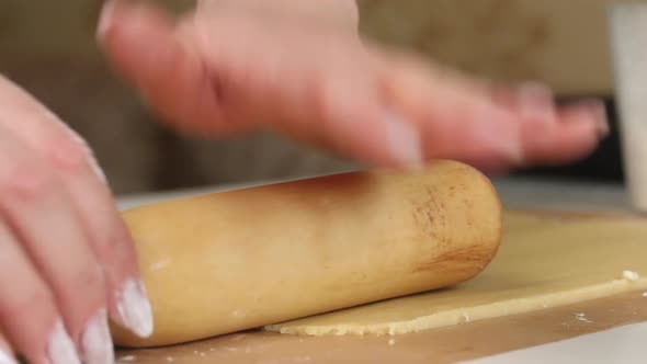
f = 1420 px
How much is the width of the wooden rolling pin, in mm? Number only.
67
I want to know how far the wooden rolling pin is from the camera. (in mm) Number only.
709
